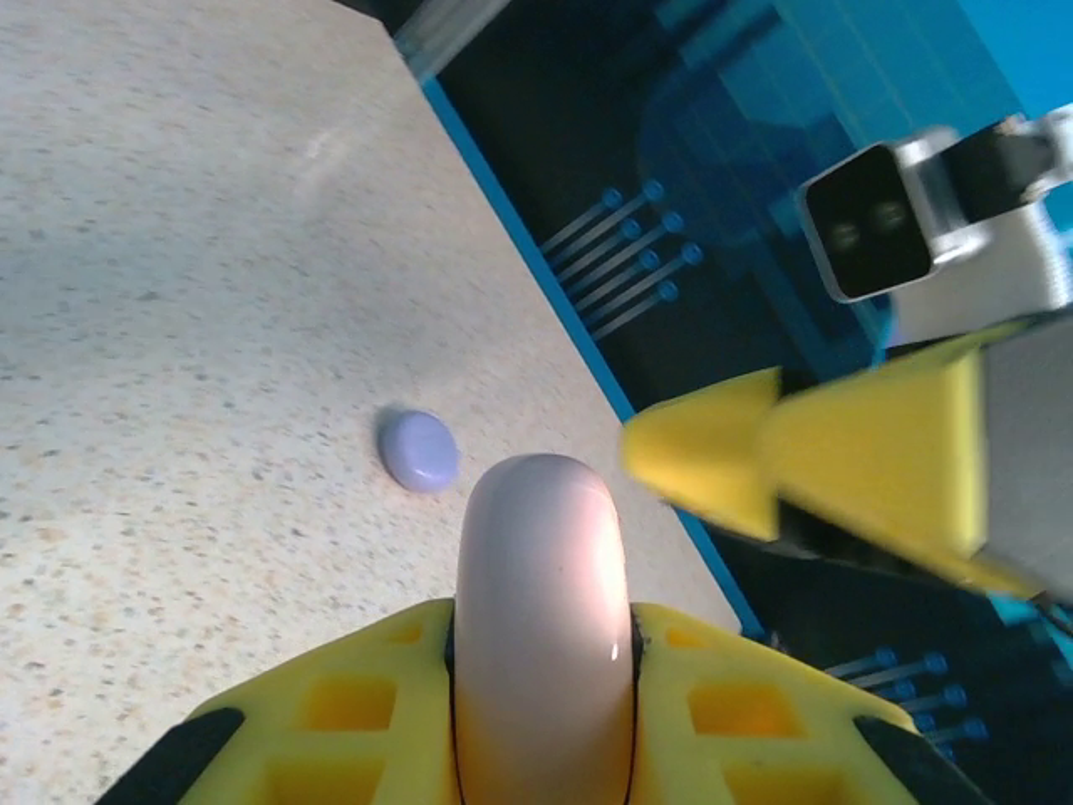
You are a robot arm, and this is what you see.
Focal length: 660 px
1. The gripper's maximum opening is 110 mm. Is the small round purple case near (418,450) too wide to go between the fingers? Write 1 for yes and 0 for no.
0
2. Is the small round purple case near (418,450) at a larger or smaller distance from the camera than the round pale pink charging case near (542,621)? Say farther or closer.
farther
